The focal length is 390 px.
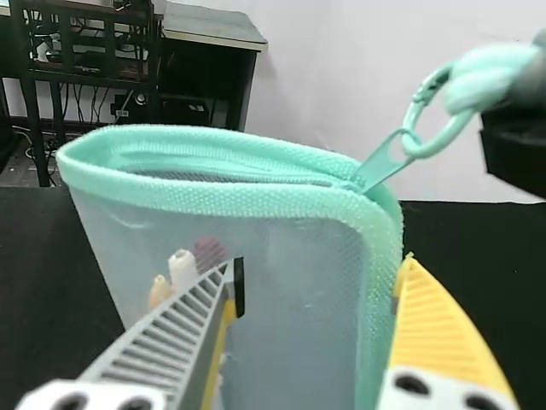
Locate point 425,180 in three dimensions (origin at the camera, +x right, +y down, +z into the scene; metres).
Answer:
(0.465, -0.055, 1.121)

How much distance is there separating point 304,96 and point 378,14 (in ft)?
1.908

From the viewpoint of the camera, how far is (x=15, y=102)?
173.0 cm

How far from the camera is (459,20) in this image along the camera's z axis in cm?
102.7

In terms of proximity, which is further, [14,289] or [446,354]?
[14,289]

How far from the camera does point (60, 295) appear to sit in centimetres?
34.2

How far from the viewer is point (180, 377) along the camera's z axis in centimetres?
7.9

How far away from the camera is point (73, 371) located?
291 mm

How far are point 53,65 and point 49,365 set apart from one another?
130.0 cm

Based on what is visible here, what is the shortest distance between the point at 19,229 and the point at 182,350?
0.384 m

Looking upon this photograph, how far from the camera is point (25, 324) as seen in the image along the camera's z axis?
314 millimetres

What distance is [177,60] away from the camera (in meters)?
1.548

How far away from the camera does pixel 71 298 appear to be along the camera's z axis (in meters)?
0.342

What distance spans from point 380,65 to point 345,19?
297 millimetres

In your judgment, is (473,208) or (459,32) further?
(459,32)

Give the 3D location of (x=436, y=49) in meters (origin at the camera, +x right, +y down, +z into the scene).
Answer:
(0.494, -0.430, 1.115)

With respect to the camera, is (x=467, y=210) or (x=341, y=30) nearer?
(x=467, y=210)
